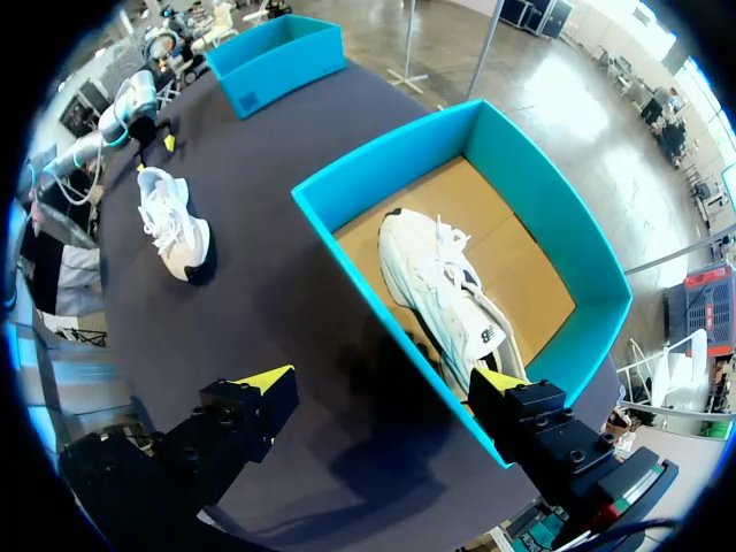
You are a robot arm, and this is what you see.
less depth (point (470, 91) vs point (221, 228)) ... Point (221, 228)
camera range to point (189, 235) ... 29.4 cm
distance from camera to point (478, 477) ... 29.4 cm
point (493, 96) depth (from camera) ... 144.7 cm
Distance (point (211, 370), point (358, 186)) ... 37.9 cm
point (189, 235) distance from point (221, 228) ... 7.2 cm
